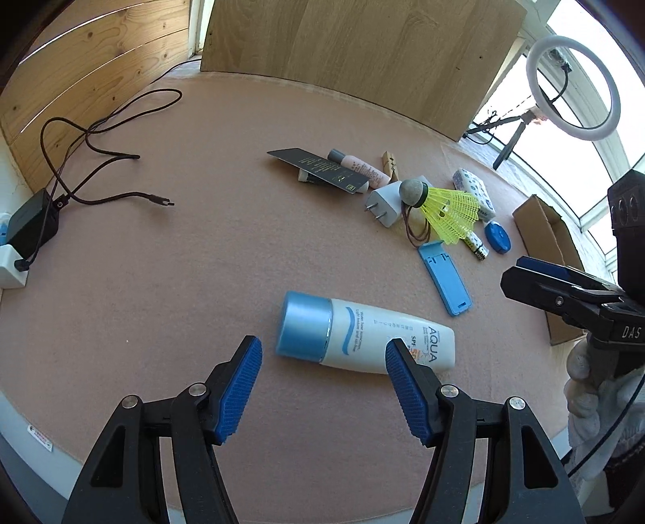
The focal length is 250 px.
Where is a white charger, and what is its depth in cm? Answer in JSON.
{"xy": [383, 200], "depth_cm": 22.3}
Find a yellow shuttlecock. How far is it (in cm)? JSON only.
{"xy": [448, 210], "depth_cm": 21.2}
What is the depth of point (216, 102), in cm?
26.8
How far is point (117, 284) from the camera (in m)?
0.142
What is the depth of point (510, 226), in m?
0.336
